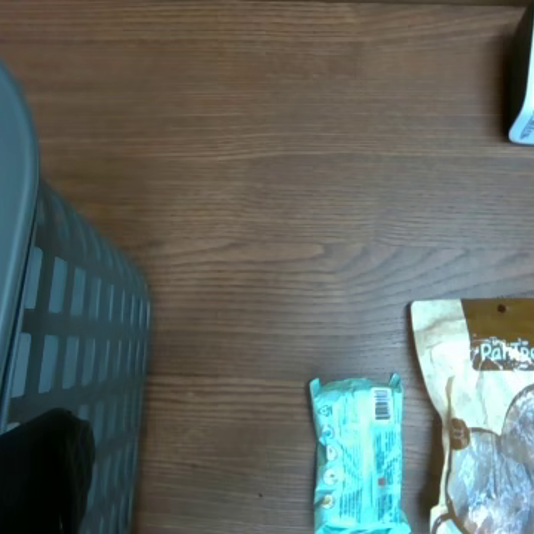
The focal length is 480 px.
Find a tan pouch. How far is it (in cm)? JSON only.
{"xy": [502, 347], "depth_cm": 39.1}
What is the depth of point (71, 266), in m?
0.24
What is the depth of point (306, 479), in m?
0.41
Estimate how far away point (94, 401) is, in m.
0.28
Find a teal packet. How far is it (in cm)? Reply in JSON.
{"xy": [358, 405], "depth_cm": 39.6}
